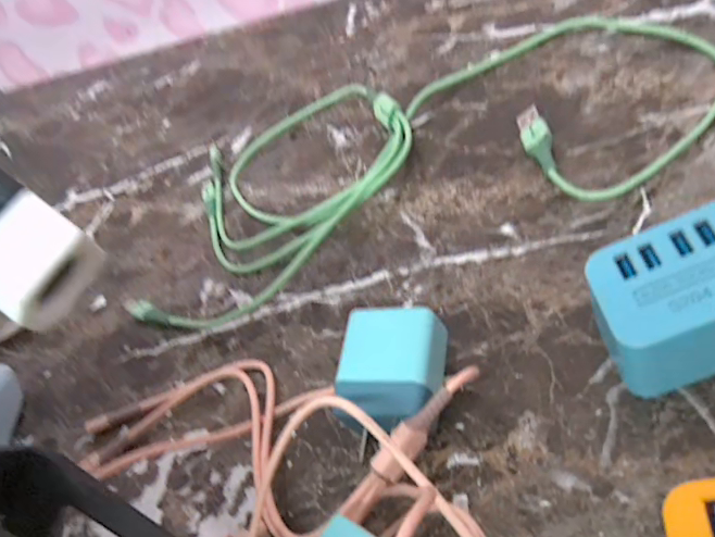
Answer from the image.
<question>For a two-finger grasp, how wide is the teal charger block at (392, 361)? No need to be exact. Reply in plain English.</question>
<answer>About 2 in.</answer>
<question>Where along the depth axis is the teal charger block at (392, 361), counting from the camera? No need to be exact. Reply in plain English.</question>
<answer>Maybe 12 in.</answer>
